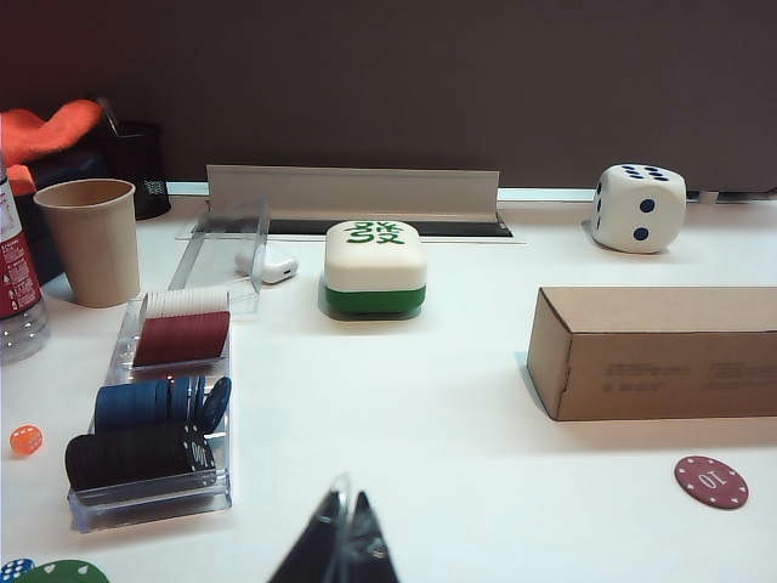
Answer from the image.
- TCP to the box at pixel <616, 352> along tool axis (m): 0.220
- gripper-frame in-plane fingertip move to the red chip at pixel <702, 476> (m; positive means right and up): 0.185, -0.172
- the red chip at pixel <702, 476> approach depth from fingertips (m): 0.169
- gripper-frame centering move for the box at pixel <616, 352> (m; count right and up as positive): 0.142, -0.120
